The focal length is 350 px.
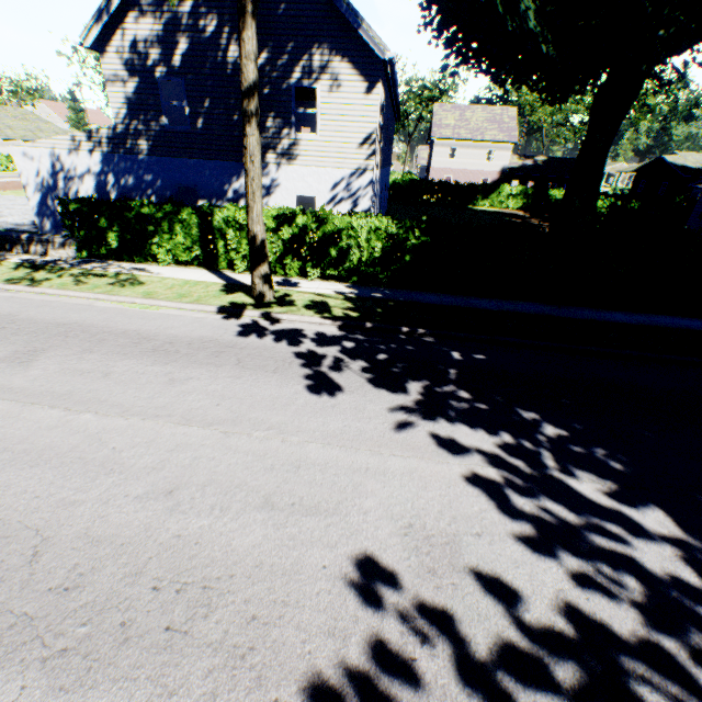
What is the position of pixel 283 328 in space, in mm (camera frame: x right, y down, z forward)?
(-1716, -572, 8930)

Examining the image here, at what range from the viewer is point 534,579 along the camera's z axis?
3781 mm

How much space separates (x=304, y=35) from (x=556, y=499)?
48.9ft

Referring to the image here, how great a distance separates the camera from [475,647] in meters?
3.22

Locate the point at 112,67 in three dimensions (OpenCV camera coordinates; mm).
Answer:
(-8698, -10337, 12797)

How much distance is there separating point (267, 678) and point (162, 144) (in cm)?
1673

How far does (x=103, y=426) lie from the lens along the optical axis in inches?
215

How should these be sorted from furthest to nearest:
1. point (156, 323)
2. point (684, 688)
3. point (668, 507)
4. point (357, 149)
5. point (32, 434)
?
point (357, 149)
point (156, 323)
point (32, 434)
point (668, 507)
point (684, 688)

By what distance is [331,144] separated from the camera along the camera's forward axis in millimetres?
13016

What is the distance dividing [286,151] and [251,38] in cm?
594

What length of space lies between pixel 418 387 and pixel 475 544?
3.21 metres

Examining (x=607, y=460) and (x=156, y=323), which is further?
(x=156, y=323)

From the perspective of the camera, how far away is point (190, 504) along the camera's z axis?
14.3ft

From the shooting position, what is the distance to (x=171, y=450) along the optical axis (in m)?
5.11

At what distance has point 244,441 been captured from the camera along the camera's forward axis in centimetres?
534

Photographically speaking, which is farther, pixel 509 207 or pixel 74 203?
pixel 509 207

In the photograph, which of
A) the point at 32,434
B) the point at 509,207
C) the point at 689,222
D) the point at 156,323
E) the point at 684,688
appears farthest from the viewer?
the point at 509,207

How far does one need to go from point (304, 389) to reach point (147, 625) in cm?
396

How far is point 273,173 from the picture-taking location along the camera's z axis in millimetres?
13758

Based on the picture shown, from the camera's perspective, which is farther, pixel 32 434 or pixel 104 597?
pixel 32 434

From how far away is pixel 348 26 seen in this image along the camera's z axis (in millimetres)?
11391

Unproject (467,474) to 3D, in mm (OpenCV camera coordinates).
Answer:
(1672, 1766, 5023)

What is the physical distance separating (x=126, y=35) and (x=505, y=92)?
15001 mm
